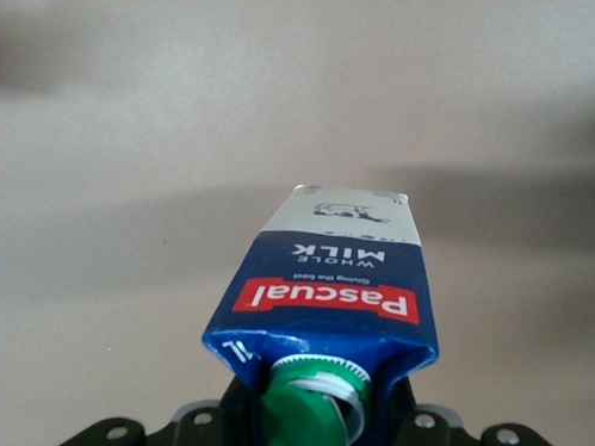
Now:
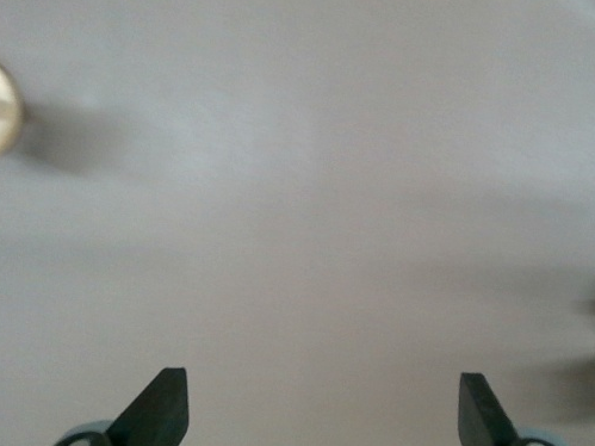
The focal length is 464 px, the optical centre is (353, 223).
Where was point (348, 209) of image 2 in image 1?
[365, 87]
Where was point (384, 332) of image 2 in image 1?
[425, 227]
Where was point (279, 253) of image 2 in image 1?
[292, 152]
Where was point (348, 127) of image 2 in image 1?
out of view
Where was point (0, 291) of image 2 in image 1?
out of view
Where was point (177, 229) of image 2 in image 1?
[169, 142]
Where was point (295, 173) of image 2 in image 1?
[295, 52]
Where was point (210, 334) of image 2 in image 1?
[229, 256]
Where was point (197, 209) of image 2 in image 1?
[188, 114]
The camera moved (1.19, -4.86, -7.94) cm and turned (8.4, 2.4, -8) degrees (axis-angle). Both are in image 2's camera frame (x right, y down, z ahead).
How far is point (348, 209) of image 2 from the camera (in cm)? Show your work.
In image 1: (365, 87)
Lens distortion: small
Without the rotation = (365, 87) rotated by (-8.4, -2.4, 8) degrees = (359, 160)
Shift in y = 160 - 209 = -49 px
Pixels from centre = 160 - 223 = -63 px
Depth = (focal length × move down - pixels from centre × move ahead) / shift = (464 × (-4.86) - (-63) × (-7.94)) / (-49) = (-2255.04 - 500.22) / (-49) = -2755.26 / (-49) = 56.2 cm
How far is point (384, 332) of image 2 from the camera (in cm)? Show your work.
In image 1: (425, 227)
Lens distortion: small
Without the rotation = (425, 227) rotated by (-8.4, -2.4, 8) degrees = (400, 304)
Shift in y = 304 - 332 = -28 px
Pixels from centre = 304 - 223 = 81 px
Depth = (focal length × move down - pixels from centre × move ahead) / shift = (464 × (-4.86) - 81 × (-7.94)) / (-28) = (-2255.04 - (-643.14)) / (-28) = -1611.9 / (-28) = 57.6 cm
